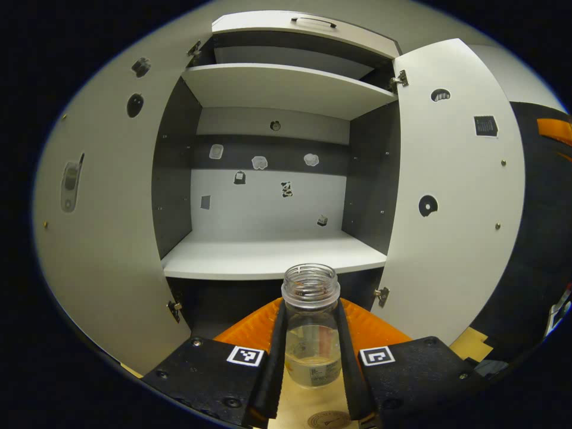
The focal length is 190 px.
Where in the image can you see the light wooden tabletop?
(295, 408)

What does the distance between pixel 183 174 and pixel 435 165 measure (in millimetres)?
547

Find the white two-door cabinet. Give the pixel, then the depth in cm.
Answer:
[274, 256], 38.0 cm

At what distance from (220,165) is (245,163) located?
74 millimetres

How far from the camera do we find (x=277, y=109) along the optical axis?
0.50 meters

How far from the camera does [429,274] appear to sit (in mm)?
230

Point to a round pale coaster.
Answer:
(330, 420)

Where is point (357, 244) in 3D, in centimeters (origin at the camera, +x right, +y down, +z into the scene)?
(17.8, 8.7, 45.1)

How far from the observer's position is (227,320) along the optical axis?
14.95 inches

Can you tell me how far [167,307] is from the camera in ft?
0.82

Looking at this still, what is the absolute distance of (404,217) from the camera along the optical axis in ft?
1.01

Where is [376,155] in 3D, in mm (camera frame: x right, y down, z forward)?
(219, -169, 415)

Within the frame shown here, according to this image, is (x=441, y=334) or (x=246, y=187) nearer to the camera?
(x=441, y=334)

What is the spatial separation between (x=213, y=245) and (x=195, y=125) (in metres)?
0.38

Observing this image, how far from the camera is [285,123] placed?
513 mm

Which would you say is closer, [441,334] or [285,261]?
[441,334]

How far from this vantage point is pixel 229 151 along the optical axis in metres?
0.51

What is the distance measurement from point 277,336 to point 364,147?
0.53 metres

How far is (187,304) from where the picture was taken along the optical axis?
0.39 meters

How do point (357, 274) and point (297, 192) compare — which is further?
point (297, 192)
